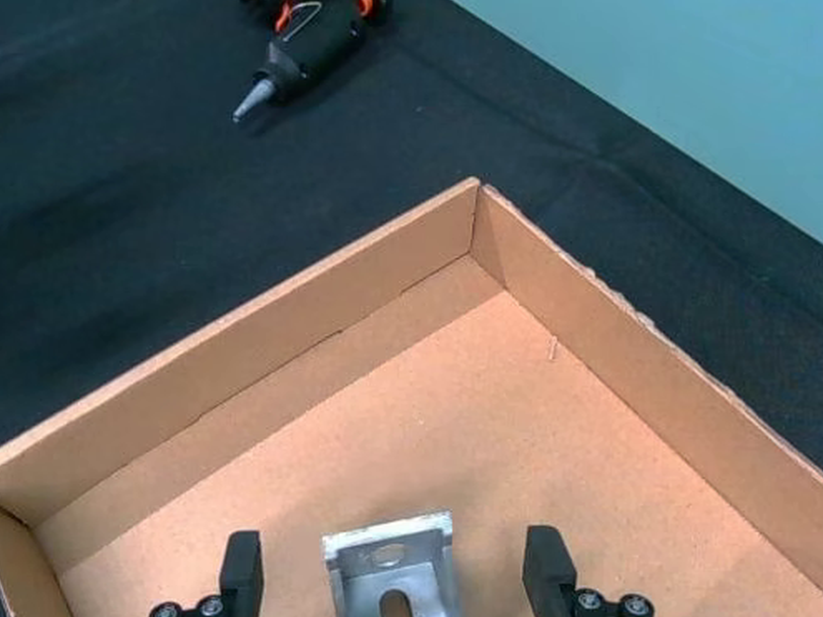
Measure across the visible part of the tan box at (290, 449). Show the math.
True size ≈ 23.0 cm
Edges: (0, 449), (792, 449)
Size in pixels = 792 - 0 = 792 px
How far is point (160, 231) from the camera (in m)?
0.29
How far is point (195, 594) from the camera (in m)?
0.20
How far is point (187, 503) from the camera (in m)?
0.22
